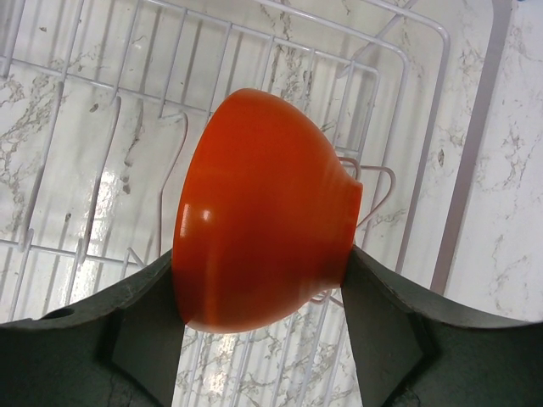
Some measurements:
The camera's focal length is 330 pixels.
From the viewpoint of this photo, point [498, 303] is 29.0 centimeters away.
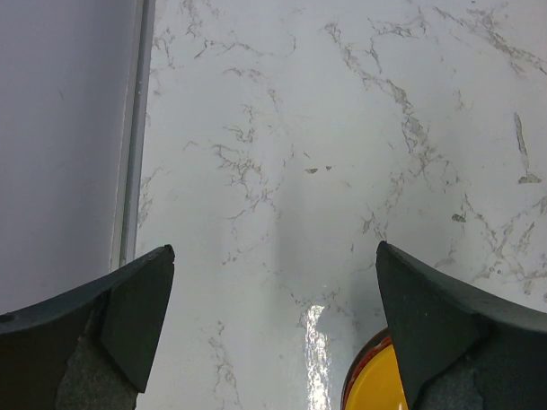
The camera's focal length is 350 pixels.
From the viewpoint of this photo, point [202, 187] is 33.6 centimeters away.
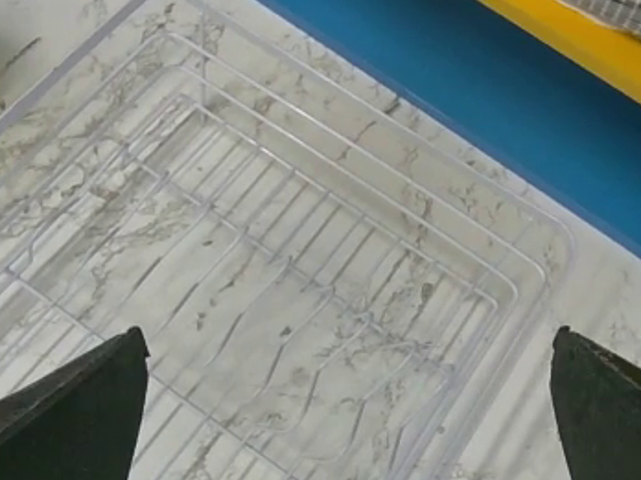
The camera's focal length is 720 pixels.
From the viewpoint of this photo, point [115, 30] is 57.7 centimeters away.
